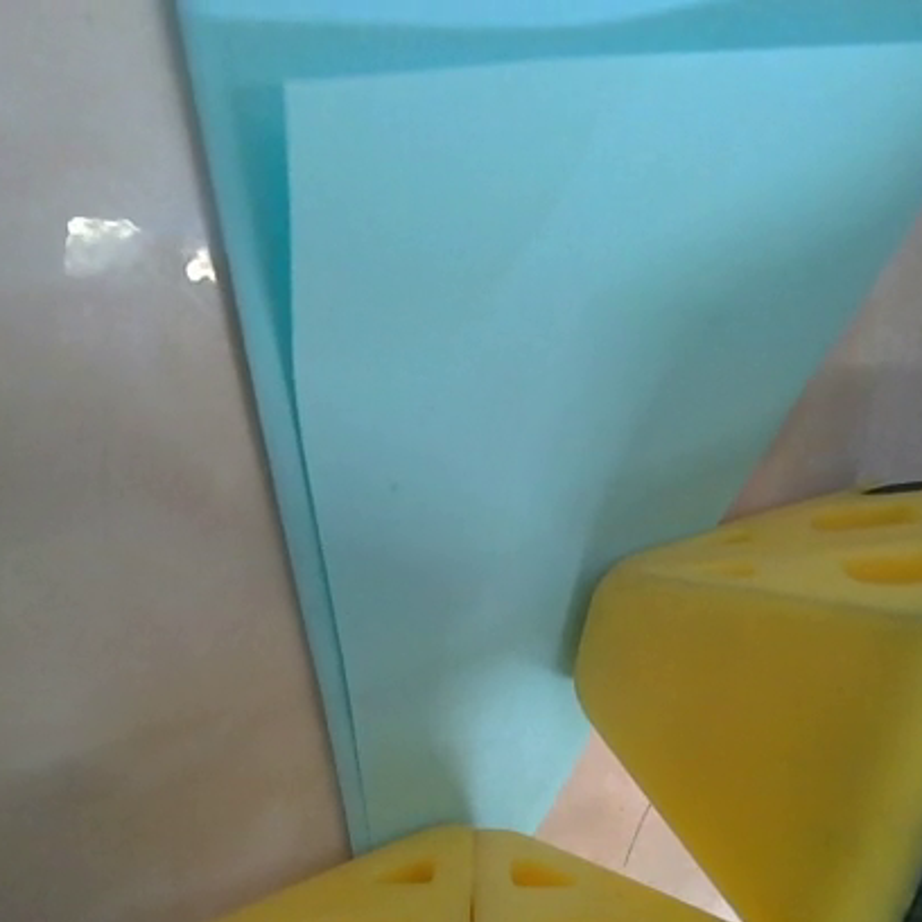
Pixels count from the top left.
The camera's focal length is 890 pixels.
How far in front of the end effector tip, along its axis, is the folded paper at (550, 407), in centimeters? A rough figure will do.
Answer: approximately 1cm
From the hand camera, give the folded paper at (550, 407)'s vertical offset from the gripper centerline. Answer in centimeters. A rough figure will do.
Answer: up 5cm
